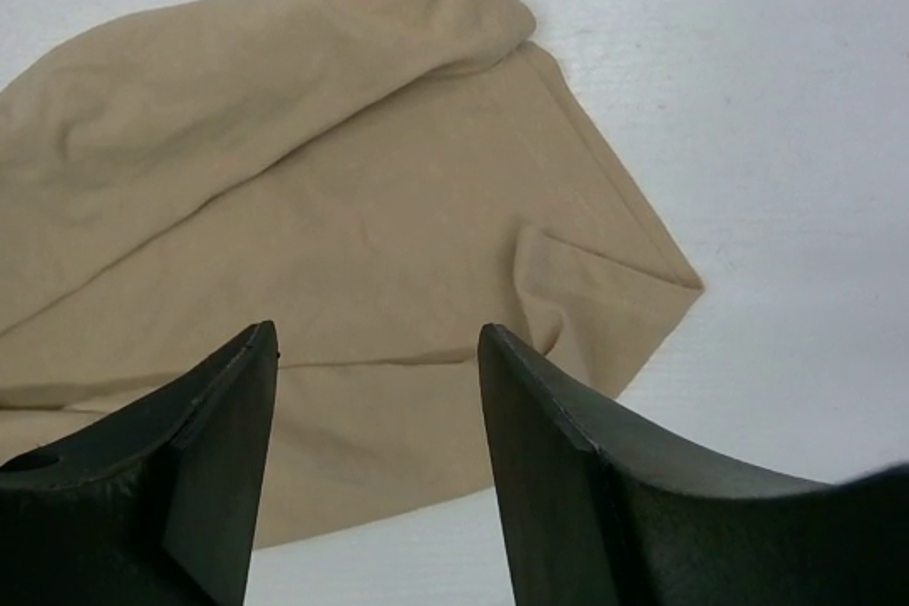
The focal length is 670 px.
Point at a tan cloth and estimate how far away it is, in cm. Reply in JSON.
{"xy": [348, 161], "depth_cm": 28.9}
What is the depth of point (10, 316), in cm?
30.5
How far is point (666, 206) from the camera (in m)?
0.284
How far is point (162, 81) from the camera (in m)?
0.269
